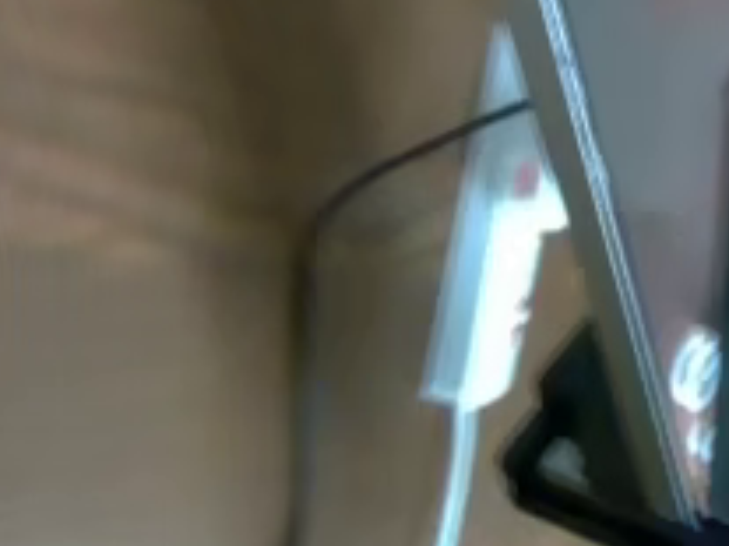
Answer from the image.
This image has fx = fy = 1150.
### Distance of pixel [22, 280] relative to pixel [15, 142], in centimeters? Leave out the unit.
4.2

### Would pixel [248, 206] be more than 30 centimeters from the camera in this shot? (yes/no)
yes

### So how far away from us is the phone seen at [670, 12] in this picture, in centimeters? Leave out the unit.
15.1

### Depth to the socket seen at [484, 280], please. Answer in centimeters. Leave out the unit.
60.0

### Of the two, pixel [22, 280] and pixel [283, 420], which is closest to the camera?
pixel [22, 280]

### What's the length of the vector from the phone seen at [670, 12] to the socket seen at [484, 280], in centimeters? Leave out the unit.
45.1

